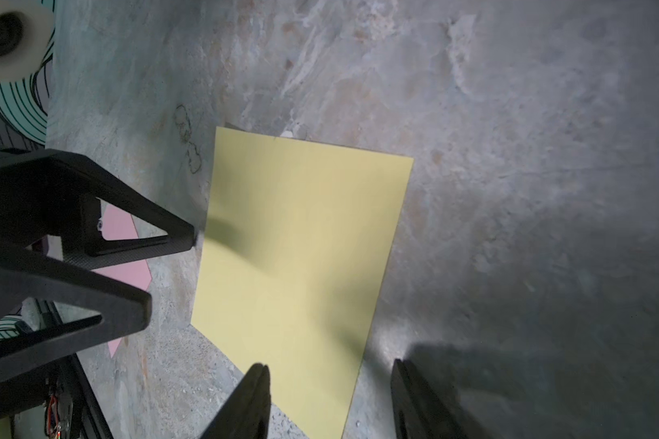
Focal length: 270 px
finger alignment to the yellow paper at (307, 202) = 0.9 cm to the left; 4.3 cm up
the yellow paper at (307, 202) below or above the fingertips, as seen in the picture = above
